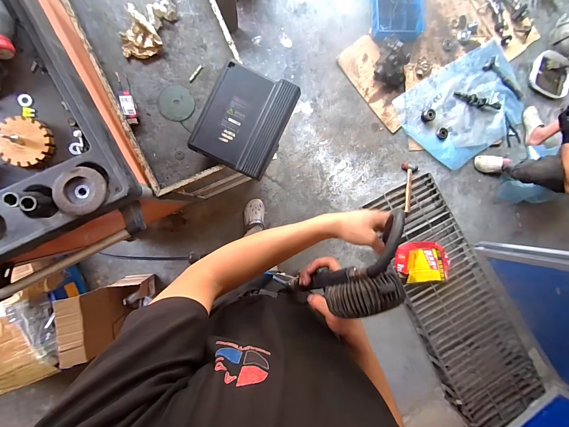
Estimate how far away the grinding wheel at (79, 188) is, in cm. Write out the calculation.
Opposite edges: (51, 191), (107, 191)
Real size parallel to the image plane ~ 10.5 cm
Apparent size = 107 - 51 = 56 px
Focal length ~ 260 px
Distance from the camera = focal length * real size / apparent size = 260 * 10.5 / 56 = 48.8 cm
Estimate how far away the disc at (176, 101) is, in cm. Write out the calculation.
Opposite edges: (176, 84), (176, 122)
Real size parallel to the image plane ~ 10.1 cm
Apparent size = 122 - 84 = 38 px
Distance from the camera = focal length * real size / apparent size = 260 * 10.1 / 38 = 69.1 cm
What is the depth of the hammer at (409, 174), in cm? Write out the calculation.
Opposite edges: (414, 165), (405, 213)
Real size parallel to the image plane ~ 26.6 cm
Apparent size = sqrt((414 - 405)**2 + (213 - 165)**2) = 49 px
Distance from the camera = focal length * real size / apparent size = 260 * 26.6 / 49 = 141.1 cm
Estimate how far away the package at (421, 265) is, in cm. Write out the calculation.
Opposite edges: (394, 262), (449, 262)
Real size parallel to the image plane ~ 29.0 cm
Apparent size = 449 - 394 = 55 px
Distance from the camera = focal length * real size / apparent size = 260 * 29.0 / 55 = 137.1 cm
